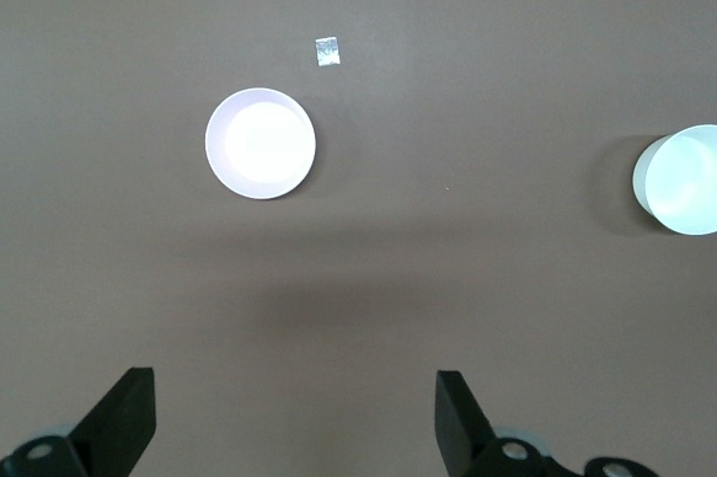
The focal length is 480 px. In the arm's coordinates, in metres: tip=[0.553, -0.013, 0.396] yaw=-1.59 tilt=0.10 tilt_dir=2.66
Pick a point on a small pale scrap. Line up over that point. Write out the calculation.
Small pale scrap: at (327, 47)
Where the gripper would land: (333, 192)
Error right in the image ≈ -0.004 m
Error up in the image ≈ 0.165 m
Image right, in the arm's axes = (cos(yaw), sin(yaw)) = (cos(-1.59), sin(-1.59)) = (-0.019, -1.000)
Image up, in the arm's axes = (-sin(yaw), cos(yaw)) = (1.000, -0.019)
Move = error right * image right + error up * image up = -0.004 * (-0.019, -1.000) + 0.165 * (1.000, -0.019) = (0.165, 0.001) m
New position = tip + move = (0.553, -0.013) + (0.165, 0.001) = (0.718, -0.012) m
Length of the move = sqrt(0.165^2 + 0.001^2) = 0.165 m
Lined up already (within 0.02 m)? 0.165 >= 0.02, so no
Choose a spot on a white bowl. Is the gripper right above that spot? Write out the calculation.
White bowl: at (258, 132)
Where the gripper would land: (333, 192)
Error right in the image ≈ -0.084 m
Error up in the image ≈ 0.072 m
Image right, in the arm's axes = (cos(yaw), sin(yaw)) = (cos(-1.59), sin(-1.59)) = (-0.019, -1.000)
Image up, in the arm's axes = (-sin(yaw), cos(yaw)) = (1.000, -0.019)
Move = error right * image right + error up * image up = -0.084 * (-0.019, -1.000) + 0.072 * (1.000, -0.019) = (0.074, 0.083) m
New position = tip + move = (0.553, -0.013) + (0.074, 0.083) = (0.627, 0.070) m
Length of the move = sqrt(0.074^2 + 0.083^2) = 0.111 m
Lined up (within 0.02 m)? 0.111 >= 0.02, so no
